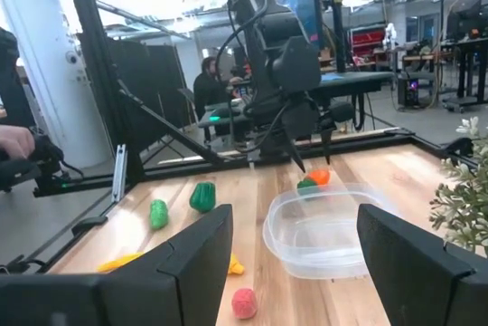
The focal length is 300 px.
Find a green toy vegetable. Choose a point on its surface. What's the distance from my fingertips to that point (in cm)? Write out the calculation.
Where the fingertips would meet: pixel (297, 215), depth: about 10.9 cm
Green toy vegetable: pixel (201, 200), depth: about 54.0 cm
Forward = object depth - fingertip depth = 54.0 - 10.9 = 43.1 cm
Right of the fingertips: about -13.3 cm
Down from the fingertips: about 4.6 cm
Distance = sqrt(forward^2 + right^2 + down^2) = sqrt(43.1^2 + (-13.3)^2 + 4.6^2) = 45.3 cm
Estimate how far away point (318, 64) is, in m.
0.427
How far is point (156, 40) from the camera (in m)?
4.158
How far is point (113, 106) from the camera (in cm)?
69.9
